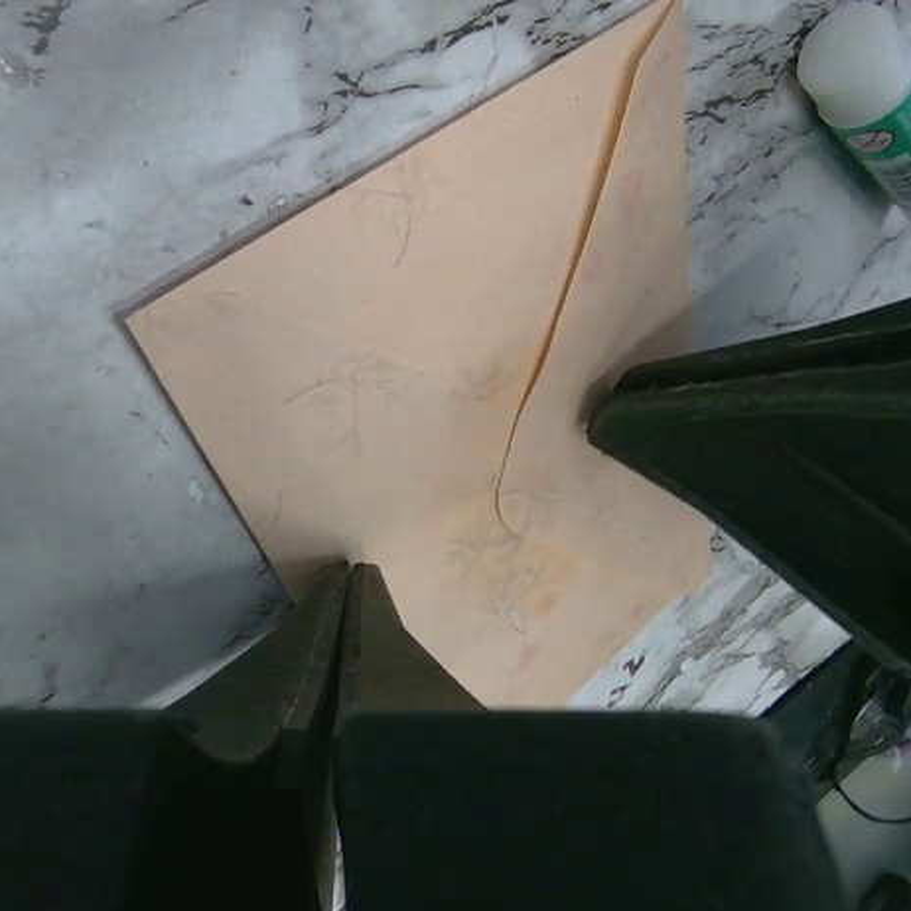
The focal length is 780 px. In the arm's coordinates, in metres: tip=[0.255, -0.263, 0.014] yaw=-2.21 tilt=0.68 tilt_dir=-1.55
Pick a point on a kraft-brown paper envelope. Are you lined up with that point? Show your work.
Kraft-brown paper envelope: pixel (357, 365)
Spot straight below the gripper: (339, 572)
Gap right in the image ≈ 0.005 m
Gap up in the image ≈ 0.042 m
Image right, in the arm's axes = (cos(yaw), sin(yaw)) = (cos(-2.21), sin(-2.21)) = (-0.597, -0.803)
Image up, in the arm's axes = (-sin(yaw), cos(yaw)) = (0.803, -0.597)
Move = gap right × image right + gap up × image up = 0.005 × (-0.597, -0.803) + 0.042 × (0.803, -0.597) = (0.031, -0.029) m
Goal = tip + move = (0.255, -0.263) + (0.031, -0.029) = (0.286, -0.292) m
Length of the move = √(0.031² + (-0.029)²) = 0.042 m
Lined up (within 0.02 m)? 0.042 ≥ 0.02, so no
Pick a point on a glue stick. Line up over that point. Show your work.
Glue stick: pixel (874, 89)
Spot straight below the gripper: (339, 572)
Gap right in the image ≈ 0.116 m
Gap up in the image ≈ 0.085 m
Image right, in the arm's axes = (cos(yaw), sin(yaw)) = (cos(-2.21), sin(-2.21)) = (-0.597, -0.803)
Image up, in the arm's axes = (-sin(yaw), cos(yaw)) = (0.803, -0.597)
Move = gap right × image right + gap up × image up = 0.116 × (-0.597, -0.803) + 0.085 × (0.803, -0.597) = (-0.001, -0.144) m
Goal = tip + move = (0.255, -0.263) + (-0.001, -0.144) = (0.254, -0.407) m
Length of the move = √((-0.001)² + (-0.144)²) = 0.144 m
Lined up before moving (within 0.02 m)? 0.144 ≥ 0.02, so no
